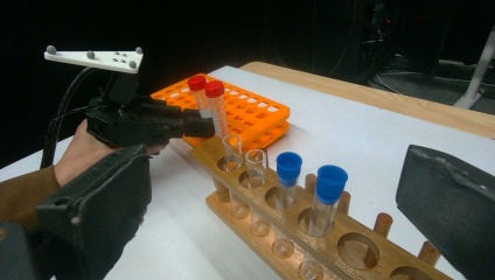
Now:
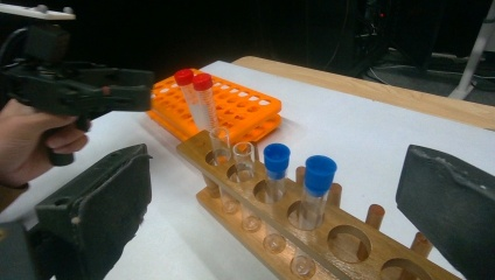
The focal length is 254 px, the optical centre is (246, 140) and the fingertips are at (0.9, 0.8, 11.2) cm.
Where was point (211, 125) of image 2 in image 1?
[222, 131]
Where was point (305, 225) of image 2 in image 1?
[314, 232]
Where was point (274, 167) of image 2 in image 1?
[286, 175]
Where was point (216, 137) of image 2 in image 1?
[229, 143]
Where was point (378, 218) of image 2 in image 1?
[386, 227]
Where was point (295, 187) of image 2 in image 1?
[306, 194]
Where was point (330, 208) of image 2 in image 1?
[340, 215]
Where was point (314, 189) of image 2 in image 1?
[325, 197]
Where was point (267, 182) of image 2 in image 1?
[279, 189]
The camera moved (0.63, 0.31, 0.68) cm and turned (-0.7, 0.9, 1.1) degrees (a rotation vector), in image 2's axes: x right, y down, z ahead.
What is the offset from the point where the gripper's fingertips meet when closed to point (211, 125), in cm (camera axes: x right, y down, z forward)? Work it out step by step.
In image 1: (222, 131)
Lens distortion: small
Without the rotation = (222, 131) rotated by (0.7, -0.9, -1.1) degrees = (218, 128)
Parallax in x = 218 − 211 = 7 px, too small to triangulate
Depth ≈ 29.6 cm
Right of the camera = (x − centre x) × depth ÷ focal length = (211 − 246) × 29.6 ÷ 254 = -4.1 cm
Down from the camera = (y − centre y) × depth ÷ focal length = (125 − 140) × 29.6 ÷ 254 = -1.7 cm
From the fingertips = (right, down, depth) − fingertips = (-4.1, -1.7, 29.6) − (0.9, 0.8, 11.2) = (-5.0, -2.5, 18.4) cm
Between the fingers? no
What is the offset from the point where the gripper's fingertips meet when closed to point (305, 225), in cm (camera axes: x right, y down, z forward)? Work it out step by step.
In image 1: (314, 232)
Lens distortion: small
Without the rotation = (314, 232) rotated by (0.7, -0.9, -1.1) degrees = (311, 227)
Parallax in x = 311 − 305 = 6 px, too small to triangulate
Depth ≈ 15.2 cm
Right of the camera = (x − centre x) × depth ÷ focal length = (305 − 246) × 15.2 ÷ 254 = 3.5 cm
Down from the camera = (y − centre y) × depth ÷ focal length = (225 − 140) × 15.2 ÷ 254 = 5.1 cm
From the fingertips = (right, down, depth) − fingertips = (3.5, 5.1, 15.2) − (0.9, 0.8, 11.2) = (2.6, 4.3, 4.0) cm
Between the fingers? no
